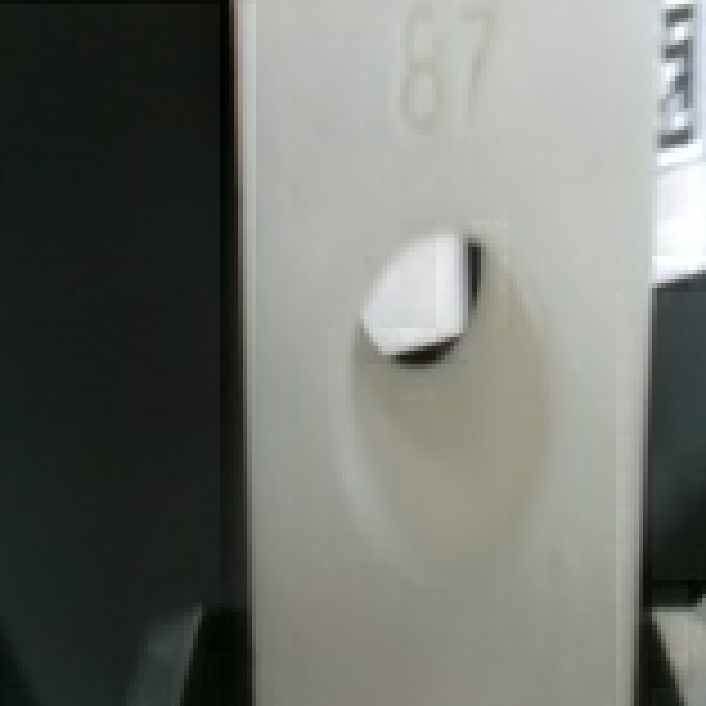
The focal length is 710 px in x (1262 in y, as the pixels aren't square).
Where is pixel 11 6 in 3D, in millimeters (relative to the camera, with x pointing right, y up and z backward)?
(-88, 50, -183)

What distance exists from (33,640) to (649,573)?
7.50 inches

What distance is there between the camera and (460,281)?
0.651 ft

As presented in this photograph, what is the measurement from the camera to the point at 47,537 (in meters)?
0.204

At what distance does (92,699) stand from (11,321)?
0.066 metres

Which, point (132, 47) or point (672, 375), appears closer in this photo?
point (132, 47)

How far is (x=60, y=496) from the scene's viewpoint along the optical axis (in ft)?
0.665

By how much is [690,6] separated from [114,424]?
0.172 m

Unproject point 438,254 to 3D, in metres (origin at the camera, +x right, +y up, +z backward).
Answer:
(0.024, 0.015, -0.196)

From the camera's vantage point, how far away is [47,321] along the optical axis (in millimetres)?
195

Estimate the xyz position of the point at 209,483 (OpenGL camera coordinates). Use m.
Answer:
(-0.041, -0.021, -0.204)

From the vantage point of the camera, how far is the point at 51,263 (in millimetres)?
193

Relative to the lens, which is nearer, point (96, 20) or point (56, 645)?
point (96, 20)

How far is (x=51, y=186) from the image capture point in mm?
191

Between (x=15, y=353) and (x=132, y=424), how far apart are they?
3.2cm

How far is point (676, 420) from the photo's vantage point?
22.7cm

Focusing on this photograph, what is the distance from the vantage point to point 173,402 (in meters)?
0.201

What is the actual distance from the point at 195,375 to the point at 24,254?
4.8 centimetres

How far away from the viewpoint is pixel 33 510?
0.665 ft

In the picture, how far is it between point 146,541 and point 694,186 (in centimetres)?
16.6

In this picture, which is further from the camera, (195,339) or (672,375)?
(672,375)
